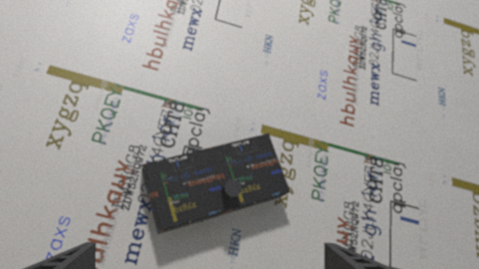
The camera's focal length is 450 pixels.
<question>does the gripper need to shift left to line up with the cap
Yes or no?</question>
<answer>No.</answer>
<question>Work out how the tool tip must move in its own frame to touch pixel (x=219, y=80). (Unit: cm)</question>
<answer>1.0 cm to the right, 8.4 cm up and 34.7 cm forward.</answer>
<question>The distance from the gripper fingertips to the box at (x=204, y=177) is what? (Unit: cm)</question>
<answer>27.2 cm.</answer>
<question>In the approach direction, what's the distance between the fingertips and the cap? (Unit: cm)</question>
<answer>25.7 cm.</answer>
